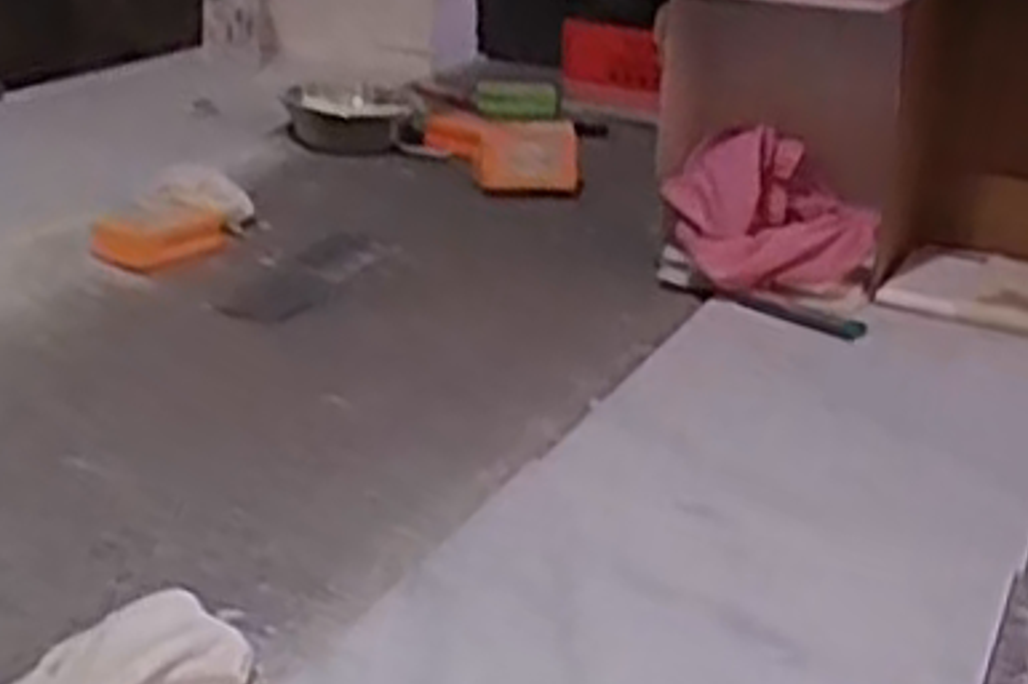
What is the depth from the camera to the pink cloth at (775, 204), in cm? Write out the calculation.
Edge pixels: (669, 212), (878, 214)
True size parallel to the image plane ≈ 17.7 cm
Size in pixels = √((878 - 669)² + (214 - 212)²) = 209 px
Focal length ≈ 1570 px
Distance = focal length · true size / size in pixels = 1570 · 17.7 / 209 = 133.0 cm
